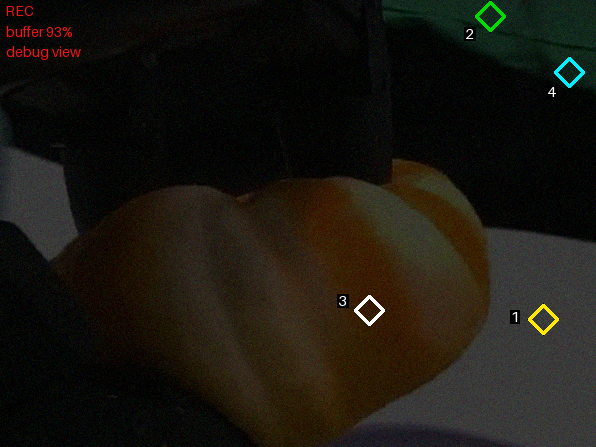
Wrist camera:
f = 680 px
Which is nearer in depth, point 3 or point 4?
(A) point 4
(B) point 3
(B)
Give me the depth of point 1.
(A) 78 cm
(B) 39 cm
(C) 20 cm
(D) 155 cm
(B)
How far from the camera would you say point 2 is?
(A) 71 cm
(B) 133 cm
(A)
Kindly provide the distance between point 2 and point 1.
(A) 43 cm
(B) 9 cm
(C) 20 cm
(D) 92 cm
(A)
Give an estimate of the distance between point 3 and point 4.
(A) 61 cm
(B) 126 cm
(A)
